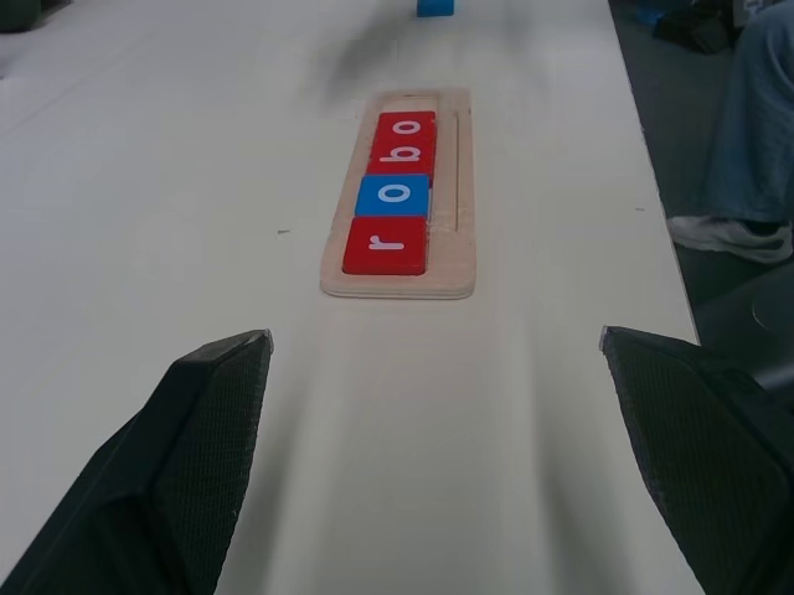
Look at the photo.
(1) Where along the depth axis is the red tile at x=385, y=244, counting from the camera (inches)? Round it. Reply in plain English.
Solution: The red tile at x=385, y=244 appears at a camera distance of 7 inches.
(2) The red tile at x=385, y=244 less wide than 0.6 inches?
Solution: No
